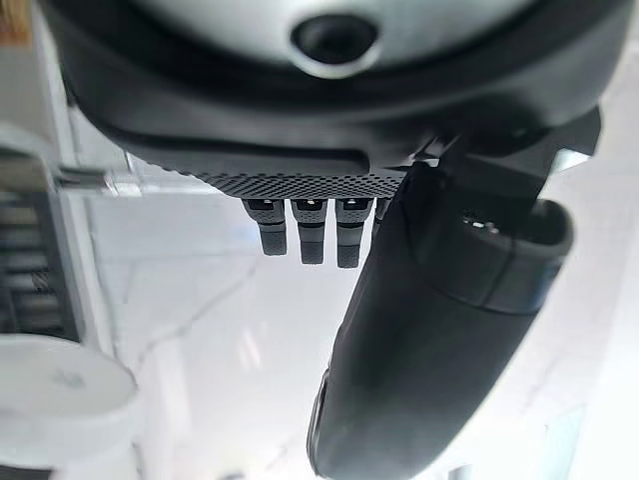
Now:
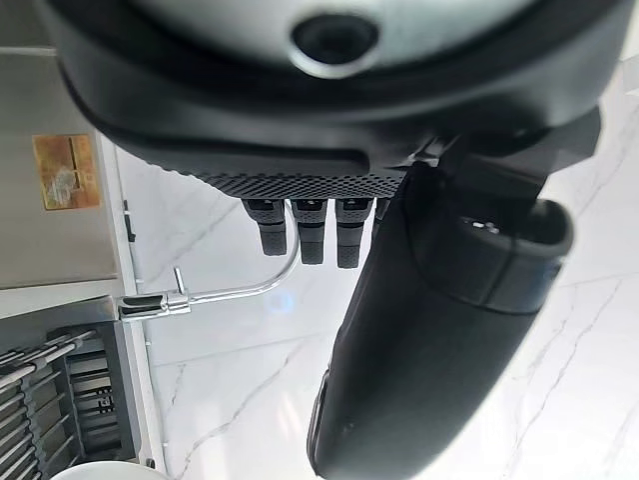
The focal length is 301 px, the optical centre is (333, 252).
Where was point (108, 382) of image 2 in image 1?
[44, 261]
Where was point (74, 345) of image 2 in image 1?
out of view
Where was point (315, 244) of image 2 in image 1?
on the gripper
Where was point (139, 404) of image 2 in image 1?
[83, 292]
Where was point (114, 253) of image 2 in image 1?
[47, 115]
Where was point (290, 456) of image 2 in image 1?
[247, 362]
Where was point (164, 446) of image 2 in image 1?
[114, 343]
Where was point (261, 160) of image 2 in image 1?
on the gripper
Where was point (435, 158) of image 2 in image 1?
on the gripper
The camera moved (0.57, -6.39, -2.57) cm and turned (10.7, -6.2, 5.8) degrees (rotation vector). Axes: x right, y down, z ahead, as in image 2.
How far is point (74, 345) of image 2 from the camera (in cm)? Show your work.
In image 1: out of view, so can't triangulate
Depth by eye ≈ 38.1 cm
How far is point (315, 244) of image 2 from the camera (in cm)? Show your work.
In image 1: it moves with the camera, so can't triangulate
Depth by eye ≈ 17.9 cm
